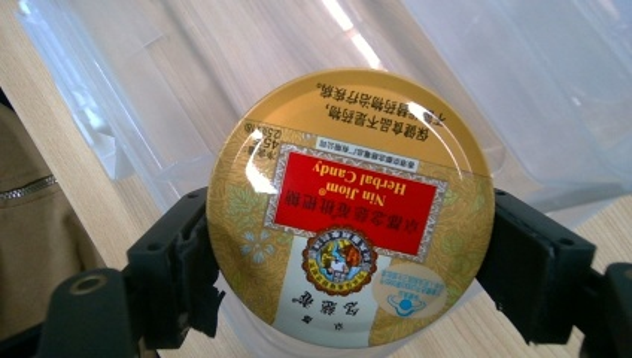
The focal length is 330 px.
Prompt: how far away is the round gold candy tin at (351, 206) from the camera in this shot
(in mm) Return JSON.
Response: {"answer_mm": 74}

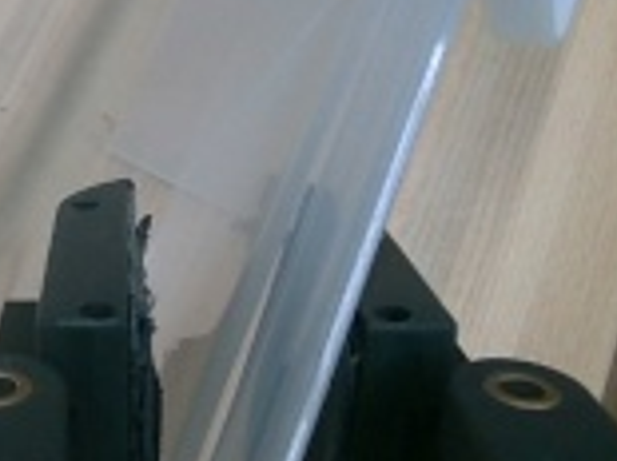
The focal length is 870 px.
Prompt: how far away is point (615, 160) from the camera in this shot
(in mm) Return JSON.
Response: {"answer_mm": 215}

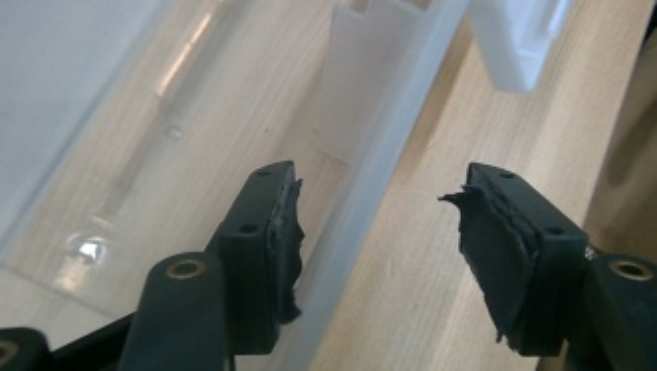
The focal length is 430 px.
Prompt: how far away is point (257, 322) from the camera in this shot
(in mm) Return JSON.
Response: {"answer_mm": 81}

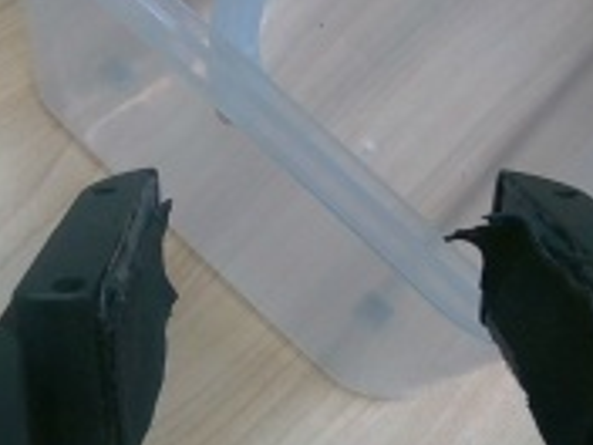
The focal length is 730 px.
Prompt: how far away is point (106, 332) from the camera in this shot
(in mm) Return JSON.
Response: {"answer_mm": 77}

